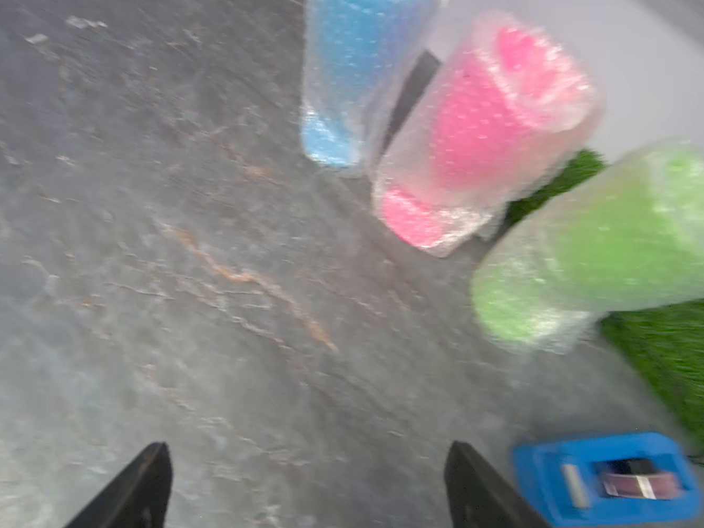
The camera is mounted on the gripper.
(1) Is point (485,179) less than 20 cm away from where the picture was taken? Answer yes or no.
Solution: no
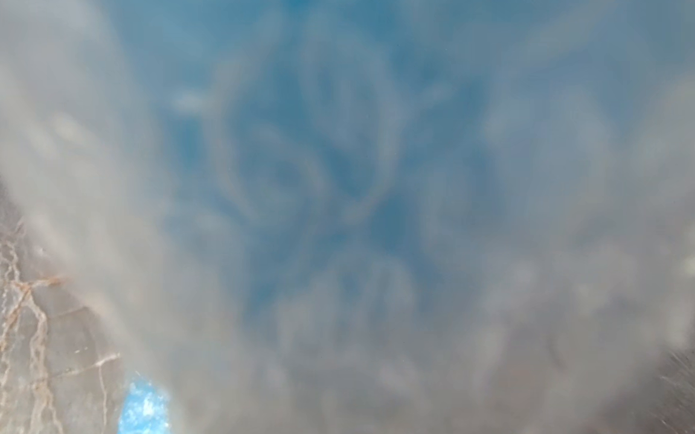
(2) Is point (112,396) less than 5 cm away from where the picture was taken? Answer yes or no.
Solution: no
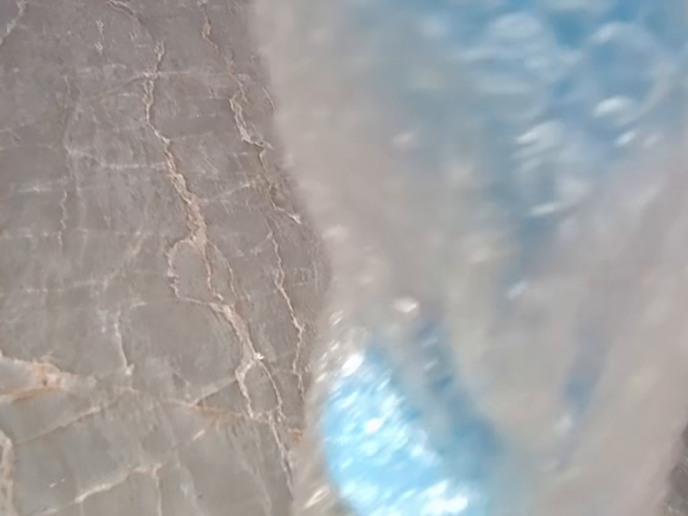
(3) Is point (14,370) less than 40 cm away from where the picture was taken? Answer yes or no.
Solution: yes
